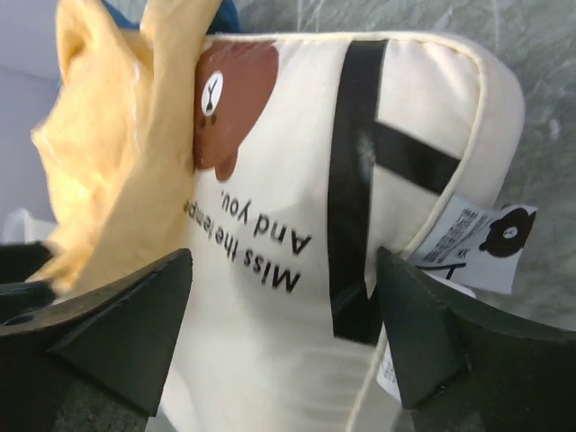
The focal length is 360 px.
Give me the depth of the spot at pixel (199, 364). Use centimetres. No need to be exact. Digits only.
19
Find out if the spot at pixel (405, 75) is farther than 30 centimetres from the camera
No
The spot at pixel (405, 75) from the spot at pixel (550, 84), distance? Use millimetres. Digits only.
85
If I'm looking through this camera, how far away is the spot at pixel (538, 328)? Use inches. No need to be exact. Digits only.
3
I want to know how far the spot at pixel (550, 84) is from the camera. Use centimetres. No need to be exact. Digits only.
16
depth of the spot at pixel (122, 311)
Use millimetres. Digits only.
92
